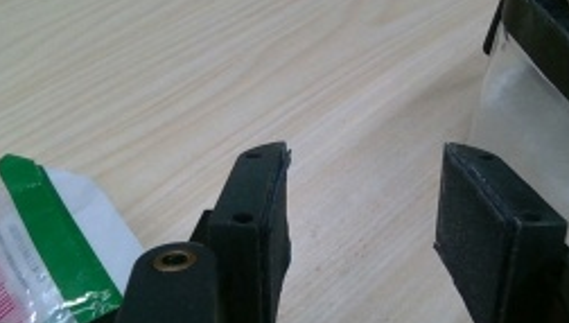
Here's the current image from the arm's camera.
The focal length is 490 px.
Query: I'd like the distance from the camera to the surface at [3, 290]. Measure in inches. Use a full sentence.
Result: From the lens, the surface at [3, 290] is about 5.2 inches away.
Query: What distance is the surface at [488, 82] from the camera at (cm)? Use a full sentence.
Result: The estimated depth of the surface at [488, 82] from the camera is 17.4 centimetres.
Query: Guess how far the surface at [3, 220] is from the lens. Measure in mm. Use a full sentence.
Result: The camera sees the surface at [3, 220] at a depth of 148 millimetres.
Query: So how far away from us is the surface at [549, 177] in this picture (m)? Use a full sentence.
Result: From the lens, the surface at [549, 177] is about 0.150 metres away.
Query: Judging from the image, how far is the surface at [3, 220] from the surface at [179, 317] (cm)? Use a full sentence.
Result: Between the surface at [3, 220] and the surface at [179, 317], the distance is 10.9 centimetres.
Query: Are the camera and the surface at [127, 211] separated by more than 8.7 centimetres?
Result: Yes
